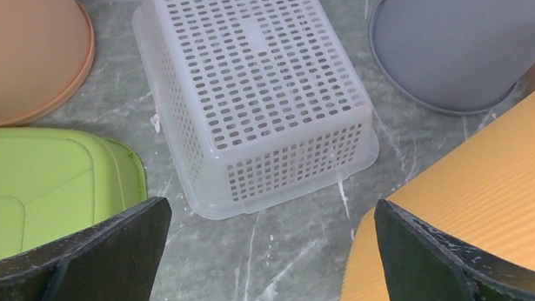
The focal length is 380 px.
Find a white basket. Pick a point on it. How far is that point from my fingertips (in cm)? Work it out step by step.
Where the fingertips would meet: at (270, 204), depth ≈ 14.9 cm
White basket: at (263, 101), depth ≈ 40.9 cm
Forward = object depth − fingertip depth = 40.9 − 14.9 = 26.0 cm
Right of the fingertips ≈ -1.9 cm
Down from the fingertips ≈ -8.2 cm
Distance = √(forward² + right² + down²) = √(26.0² + (-1.9)² + (-8.2)²) = 27.3 cm
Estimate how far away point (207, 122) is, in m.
0.392
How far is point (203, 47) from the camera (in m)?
0.426
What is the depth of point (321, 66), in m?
0.434
